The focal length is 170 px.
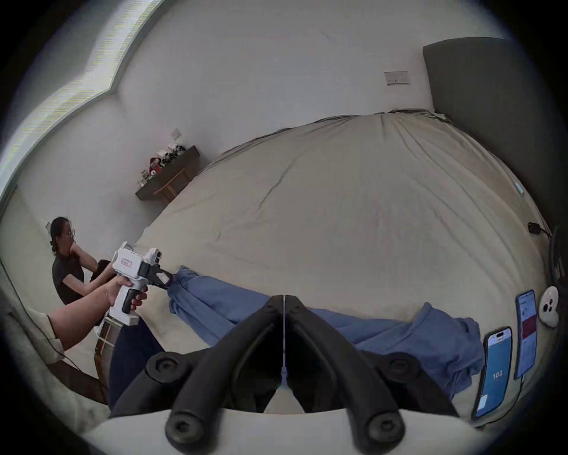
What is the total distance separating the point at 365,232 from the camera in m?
0.318

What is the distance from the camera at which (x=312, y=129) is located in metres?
1.016

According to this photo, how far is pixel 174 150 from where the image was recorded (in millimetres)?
1532

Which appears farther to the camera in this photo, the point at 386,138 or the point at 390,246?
the point at 386,138

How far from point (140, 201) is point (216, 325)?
8.036 feet

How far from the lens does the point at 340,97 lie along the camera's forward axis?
91.9 centimetres

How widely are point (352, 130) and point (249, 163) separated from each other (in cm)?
60.8

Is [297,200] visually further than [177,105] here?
No

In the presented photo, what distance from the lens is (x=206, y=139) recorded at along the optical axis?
150.0 cm

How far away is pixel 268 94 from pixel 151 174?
142.2 centimetres

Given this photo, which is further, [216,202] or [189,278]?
[216,202]

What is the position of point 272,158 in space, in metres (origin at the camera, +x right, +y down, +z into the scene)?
(-0.062, -0.365, 0.838)

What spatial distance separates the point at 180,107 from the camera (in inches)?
48.50

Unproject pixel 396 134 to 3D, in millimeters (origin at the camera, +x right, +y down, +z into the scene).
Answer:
(508, -420, 571)

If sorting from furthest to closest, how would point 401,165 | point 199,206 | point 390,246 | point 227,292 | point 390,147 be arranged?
point 199,206 → point 390,147 → point 401,165 → point 227,292 → point 390,246

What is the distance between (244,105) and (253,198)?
1.105 metres

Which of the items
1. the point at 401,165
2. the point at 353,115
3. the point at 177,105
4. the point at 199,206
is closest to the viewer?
the point at 401,165

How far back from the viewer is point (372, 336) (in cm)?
17.9

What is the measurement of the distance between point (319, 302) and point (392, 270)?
0.137 meters

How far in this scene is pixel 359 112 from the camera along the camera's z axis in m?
0.958

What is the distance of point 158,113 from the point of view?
131.5cm

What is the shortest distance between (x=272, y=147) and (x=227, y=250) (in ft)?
2.589

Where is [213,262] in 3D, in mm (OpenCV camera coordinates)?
(-196, 95, 434)
